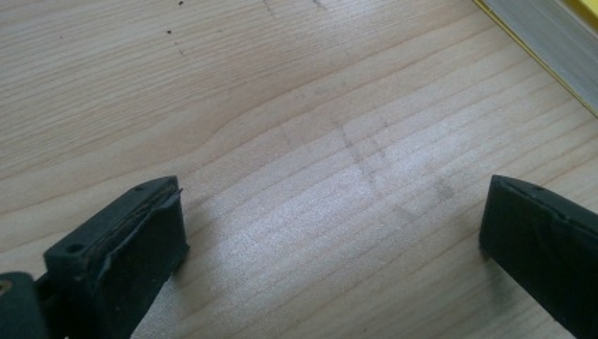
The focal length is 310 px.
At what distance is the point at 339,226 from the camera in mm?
100

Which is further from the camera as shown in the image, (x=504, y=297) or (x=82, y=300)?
(x=504, y=297)

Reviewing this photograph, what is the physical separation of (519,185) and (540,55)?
0.270 feet

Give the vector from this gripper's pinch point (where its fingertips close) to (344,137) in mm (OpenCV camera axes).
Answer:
(7, -19, -1)

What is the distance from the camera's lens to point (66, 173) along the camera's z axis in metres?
0.107

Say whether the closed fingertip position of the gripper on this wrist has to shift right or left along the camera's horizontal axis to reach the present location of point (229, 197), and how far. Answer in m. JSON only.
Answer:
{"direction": "left", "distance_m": 0.033}

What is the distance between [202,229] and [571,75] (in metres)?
0.150

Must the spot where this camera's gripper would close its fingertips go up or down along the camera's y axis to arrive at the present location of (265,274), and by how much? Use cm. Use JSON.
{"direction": "down", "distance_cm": 2.5}

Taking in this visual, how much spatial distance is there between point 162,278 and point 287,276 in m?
0.036

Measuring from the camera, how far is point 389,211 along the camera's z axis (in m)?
0.102

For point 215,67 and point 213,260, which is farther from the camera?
point 215,67

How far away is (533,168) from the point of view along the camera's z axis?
0.352 feet

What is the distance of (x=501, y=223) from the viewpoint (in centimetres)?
8.0

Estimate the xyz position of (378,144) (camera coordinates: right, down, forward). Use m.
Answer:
(0.029, -0.009, 0.111)

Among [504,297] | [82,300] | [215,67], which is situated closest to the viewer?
[82,300]

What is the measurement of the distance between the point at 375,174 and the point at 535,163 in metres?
0.058

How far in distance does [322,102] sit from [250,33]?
1.81 inches

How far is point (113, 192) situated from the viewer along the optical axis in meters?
0.105

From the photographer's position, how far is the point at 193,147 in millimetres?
111

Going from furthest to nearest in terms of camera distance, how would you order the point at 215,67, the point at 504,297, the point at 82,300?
the point at 215,67 > the point at 504,297 > the point at 82,300

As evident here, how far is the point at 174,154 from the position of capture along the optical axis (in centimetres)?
11.0

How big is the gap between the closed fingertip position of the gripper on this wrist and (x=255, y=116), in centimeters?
3.8

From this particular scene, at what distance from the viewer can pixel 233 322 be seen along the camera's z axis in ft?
0.296

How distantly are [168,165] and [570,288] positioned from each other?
0.377ft

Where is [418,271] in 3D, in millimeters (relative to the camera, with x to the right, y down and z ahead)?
(37, 32, 95)

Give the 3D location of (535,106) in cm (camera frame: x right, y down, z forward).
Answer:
(9.1, -2.4, 11.7)
